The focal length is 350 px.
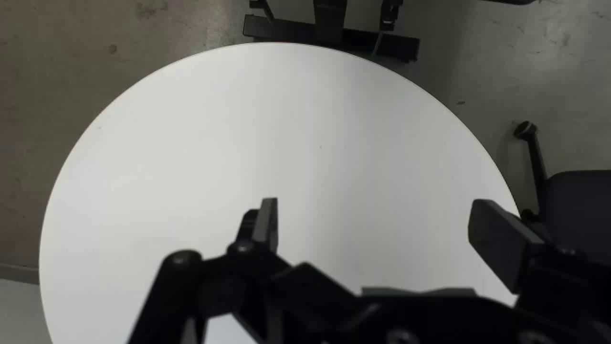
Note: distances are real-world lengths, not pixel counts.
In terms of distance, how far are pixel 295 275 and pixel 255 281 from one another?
0.014 meters

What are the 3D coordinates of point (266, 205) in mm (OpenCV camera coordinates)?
(-17, 13, 143)

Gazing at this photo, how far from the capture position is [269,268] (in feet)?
0.346

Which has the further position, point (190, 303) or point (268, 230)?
point (268, 230)

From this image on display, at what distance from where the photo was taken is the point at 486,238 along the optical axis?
0.482 feet

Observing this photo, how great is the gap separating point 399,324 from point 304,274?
0.029 meters

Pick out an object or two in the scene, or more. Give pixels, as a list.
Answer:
- table (287,120)

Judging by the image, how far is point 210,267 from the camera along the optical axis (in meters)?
0.111

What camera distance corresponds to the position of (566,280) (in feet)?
0.308

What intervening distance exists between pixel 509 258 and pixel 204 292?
11.0 cm

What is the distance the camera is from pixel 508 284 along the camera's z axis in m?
0.133

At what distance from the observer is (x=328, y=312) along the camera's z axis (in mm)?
82

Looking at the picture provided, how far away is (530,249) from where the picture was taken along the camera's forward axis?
12.3 centimetres

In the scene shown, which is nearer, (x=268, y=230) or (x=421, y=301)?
(x=421, y=301)

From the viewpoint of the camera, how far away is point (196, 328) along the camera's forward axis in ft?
0.285

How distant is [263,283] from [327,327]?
2.6 cm

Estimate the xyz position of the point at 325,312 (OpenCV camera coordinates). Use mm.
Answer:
(4, 33, 82)
